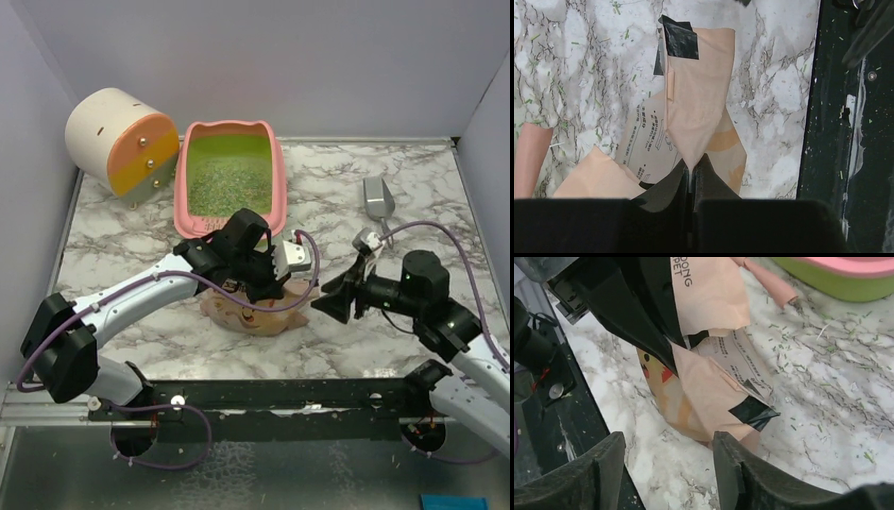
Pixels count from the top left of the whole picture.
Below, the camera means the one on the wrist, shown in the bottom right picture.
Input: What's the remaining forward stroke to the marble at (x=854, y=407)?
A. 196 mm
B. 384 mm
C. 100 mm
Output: C.
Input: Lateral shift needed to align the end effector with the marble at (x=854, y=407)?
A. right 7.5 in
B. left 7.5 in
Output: A.
